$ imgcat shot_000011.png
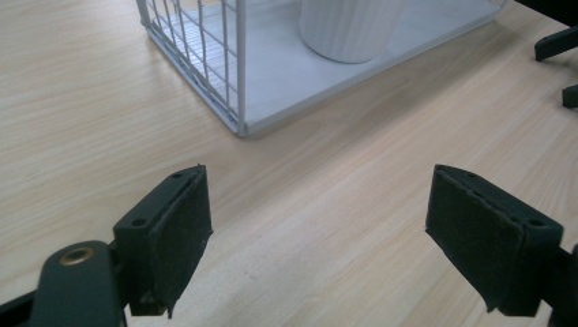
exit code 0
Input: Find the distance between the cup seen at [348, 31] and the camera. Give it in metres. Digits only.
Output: 0.228
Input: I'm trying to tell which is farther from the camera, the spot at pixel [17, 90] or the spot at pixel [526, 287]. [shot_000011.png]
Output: spot at pixel [17, 90]
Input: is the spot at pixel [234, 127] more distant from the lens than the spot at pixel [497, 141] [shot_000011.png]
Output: no
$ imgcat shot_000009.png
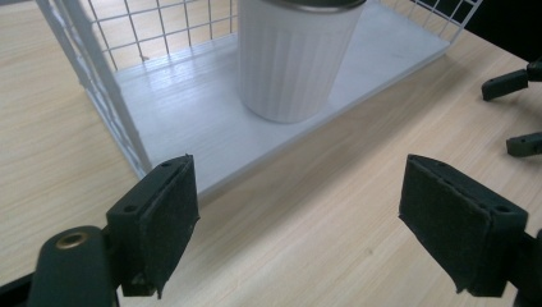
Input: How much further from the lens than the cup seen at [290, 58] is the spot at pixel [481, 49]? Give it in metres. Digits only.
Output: 0.211
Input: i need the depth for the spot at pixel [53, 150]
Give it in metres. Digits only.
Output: 0.213
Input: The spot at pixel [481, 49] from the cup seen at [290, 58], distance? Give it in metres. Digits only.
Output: 0.365
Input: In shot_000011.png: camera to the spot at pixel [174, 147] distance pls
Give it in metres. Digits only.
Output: 0.199
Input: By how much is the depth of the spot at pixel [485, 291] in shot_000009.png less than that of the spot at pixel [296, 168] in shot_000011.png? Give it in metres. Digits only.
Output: 0.137
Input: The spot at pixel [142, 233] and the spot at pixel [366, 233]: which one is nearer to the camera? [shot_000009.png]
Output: spot at pixel [142, 233]
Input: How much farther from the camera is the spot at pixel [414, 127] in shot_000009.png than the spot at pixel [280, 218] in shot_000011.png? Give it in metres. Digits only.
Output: 0.100
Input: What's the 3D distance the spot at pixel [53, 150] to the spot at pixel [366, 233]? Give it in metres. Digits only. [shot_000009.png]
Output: 0.247
